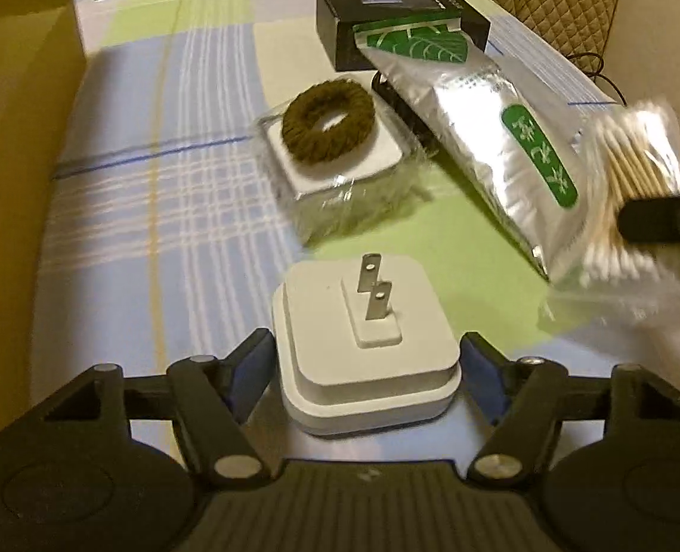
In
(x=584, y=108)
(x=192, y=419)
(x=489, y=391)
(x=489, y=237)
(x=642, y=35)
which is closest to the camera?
(x=192, y=419)

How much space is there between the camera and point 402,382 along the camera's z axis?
0.130 m

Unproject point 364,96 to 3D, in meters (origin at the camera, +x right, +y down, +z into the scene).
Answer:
(0.011, -0.085, 0.201)

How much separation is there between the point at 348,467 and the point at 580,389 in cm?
5.5

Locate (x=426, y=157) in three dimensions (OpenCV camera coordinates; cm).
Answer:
(5.1, -7.0, 25.3)

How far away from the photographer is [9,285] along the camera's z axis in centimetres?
15.7

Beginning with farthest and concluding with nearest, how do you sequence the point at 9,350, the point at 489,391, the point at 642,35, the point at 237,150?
the point at 642,35
the point at 237,150
the point at 9,350
the point at 489,391

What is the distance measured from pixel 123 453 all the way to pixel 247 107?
10.13 inches

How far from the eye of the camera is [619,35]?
697 millimetres

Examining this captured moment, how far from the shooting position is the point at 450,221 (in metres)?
0.227

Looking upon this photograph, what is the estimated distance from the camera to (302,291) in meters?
0.144

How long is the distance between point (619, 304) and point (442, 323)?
73 millimetres

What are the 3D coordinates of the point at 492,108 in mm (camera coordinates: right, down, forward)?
(80, -87, 213)

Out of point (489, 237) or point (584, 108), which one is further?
point (584, 108)

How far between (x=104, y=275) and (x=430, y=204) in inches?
6.75

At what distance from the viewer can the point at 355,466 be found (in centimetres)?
6.4

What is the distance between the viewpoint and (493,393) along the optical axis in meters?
0.112

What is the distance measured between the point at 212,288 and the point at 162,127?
132 mm

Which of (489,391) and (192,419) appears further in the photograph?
(489,391)

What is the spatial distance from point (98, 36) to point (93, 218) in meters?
0.252

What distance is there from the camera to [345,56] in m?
0.298

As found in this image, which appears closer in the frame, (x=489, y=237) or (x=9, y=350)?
(x=9, y=350)

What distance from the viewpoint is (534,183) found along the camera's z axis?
0.679 ft
